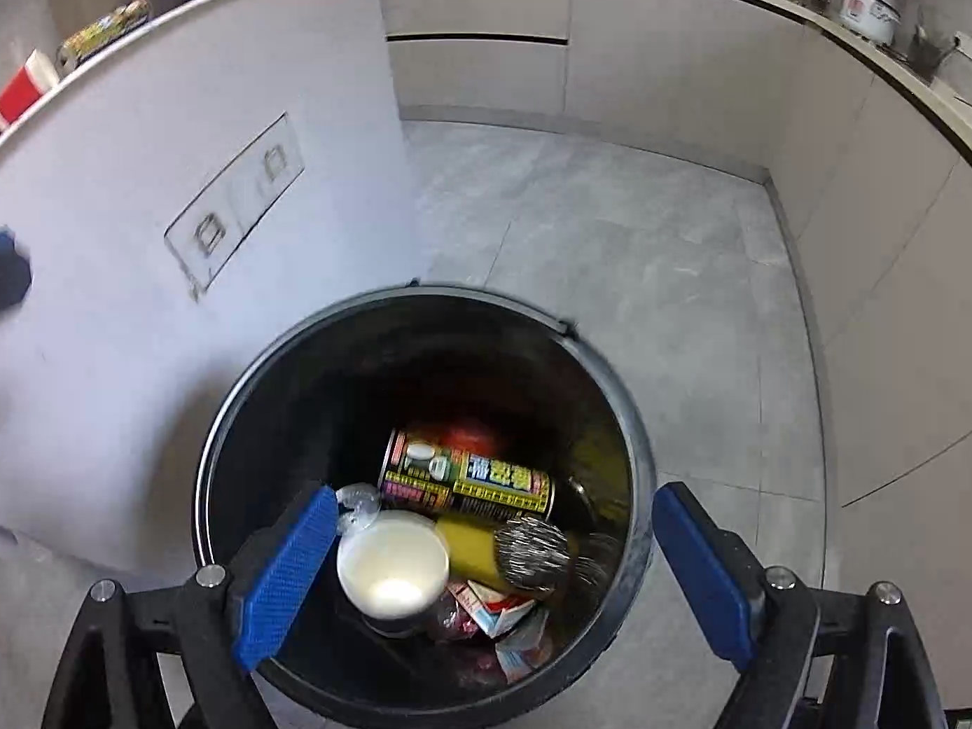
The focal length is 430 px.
Question: Looking at the picture, what's the actual width of the tall printed can at (428, 477)? No need to be exact.
Answer: 4 centimeters.

Question: How far does the tall printed can at (428, 477) extend at its longest? No need to be exact.
Answer: 12 centimeters.

Question: how far apart the round black trash bin at (385, 360) and the tall printed can at (428, 477)
No need to be exact.
Answer: 9 centimeters.

